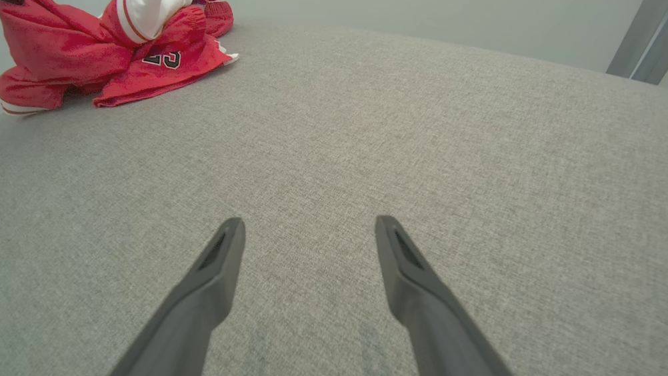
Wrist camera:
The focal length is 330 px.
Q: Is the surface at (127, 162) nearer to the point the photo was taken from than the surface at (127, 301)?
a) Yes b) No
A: b) No
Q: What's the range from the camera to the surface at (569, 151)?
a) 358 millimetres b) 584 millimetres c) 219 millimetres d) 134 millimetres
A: c) 219 millimetres
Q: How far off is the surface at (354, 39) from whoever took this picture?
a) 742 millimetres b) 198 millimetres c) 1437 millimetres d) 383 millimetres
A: d) 383 millimetres
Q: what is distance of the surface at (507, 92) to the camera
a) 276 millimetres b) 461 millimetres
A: a) 276 millimetres
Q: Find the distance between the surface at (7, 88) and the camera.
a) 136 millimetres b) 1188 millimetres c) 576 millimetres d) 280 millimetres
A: d) 280 millimetres
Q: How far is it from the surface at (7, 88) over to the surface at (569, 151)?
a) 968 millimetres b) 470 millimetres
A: b) 470 millimetres
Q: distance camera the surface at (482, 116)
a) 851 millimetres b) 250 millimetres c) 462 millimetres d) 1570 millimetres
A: b) 250 millimetres
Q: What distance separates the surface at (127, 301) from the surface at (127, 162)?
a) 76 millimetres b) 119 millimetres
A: b) 119 millimetres
